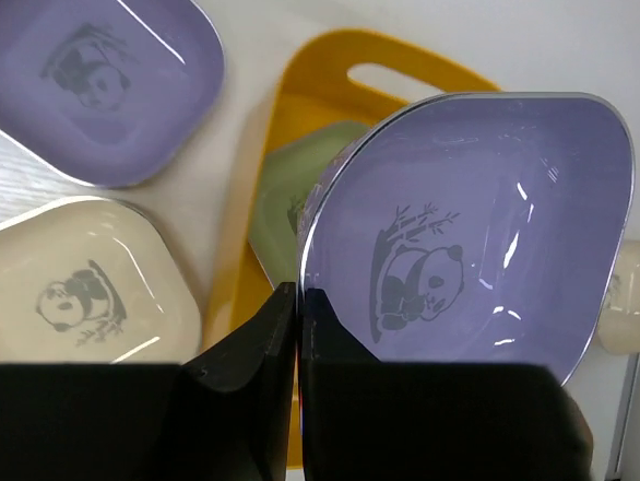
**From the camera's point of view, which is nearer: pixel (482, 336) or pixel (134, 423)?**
pixel (134, 423)

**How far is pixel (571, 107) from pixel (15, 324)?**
approximately 13 inches

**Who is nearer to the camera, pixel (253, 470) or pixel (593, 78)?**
pixel (253, 470)

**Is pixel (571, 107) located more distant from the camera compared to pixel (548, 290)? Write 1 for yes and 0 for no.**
0

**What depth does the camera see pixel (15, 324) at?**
approximately 11 inches

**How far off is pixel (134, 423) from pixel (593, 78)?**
approximately 25 inches

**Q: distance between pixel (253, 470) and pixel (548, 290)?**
approximately 6 inches

